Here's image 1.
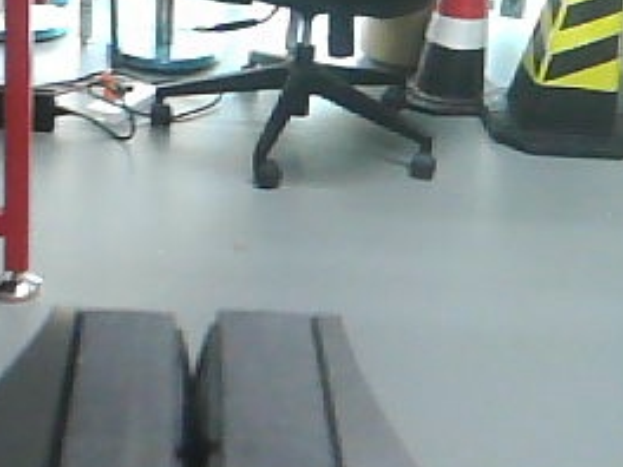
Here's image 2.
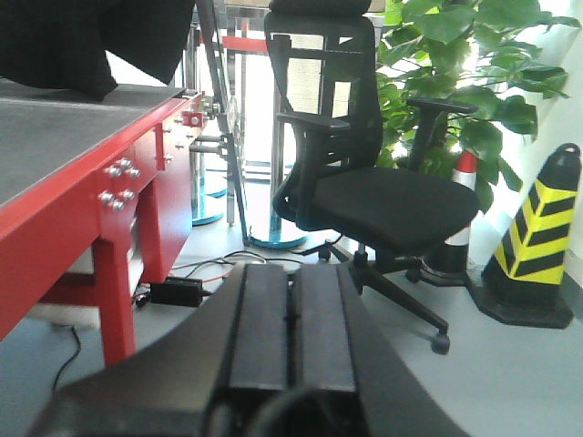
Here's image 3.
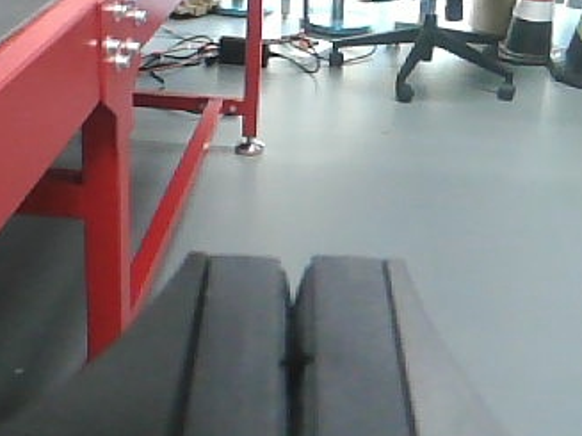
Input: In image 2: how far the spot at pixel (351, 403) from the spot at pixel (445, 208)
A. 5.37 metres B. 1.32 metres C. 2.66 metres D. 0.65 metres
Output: B. 1.32 metres
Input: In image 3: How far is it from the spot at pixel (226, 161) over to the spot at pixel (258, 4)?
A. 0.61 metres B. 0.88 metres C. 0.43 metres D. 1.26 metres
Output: C. 0.43 metres
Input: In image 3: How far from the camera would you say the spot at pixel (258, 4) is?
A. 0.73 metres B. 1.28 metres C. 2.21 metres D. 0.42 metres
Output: C. 2.21 metres
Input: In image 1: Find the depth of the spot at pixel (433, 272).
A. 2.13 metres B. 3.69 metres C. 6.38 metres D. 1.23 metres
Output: A. 2.13 metres
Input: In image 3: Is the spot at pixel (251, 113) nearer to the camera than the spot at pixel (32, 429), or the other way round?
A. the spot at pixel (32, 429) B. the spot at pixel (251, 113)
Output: A. the spot at pixel (32, 429)
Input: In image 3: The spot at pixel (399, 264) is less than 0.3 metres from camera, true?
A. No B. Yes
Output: B. Yes
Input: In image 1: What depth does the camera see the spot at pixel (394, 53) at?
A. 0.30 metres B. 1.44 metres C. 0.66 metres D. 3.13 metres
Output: D. 3.13 metres
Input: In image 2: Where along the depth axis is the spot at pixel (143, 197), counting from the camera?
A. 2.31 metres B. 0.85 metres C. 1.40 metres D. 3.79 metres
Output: B. 0.85 metres
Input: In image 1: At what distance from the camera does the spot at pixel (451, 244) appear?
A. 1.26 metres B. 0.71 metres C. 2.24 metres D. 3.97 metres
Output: C. 2.24 metres
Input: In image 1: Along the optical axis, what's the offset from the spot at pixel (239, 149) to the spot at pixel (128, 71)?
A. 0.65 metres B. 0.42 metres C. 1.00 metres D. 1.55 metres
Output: B. 0.42 metres
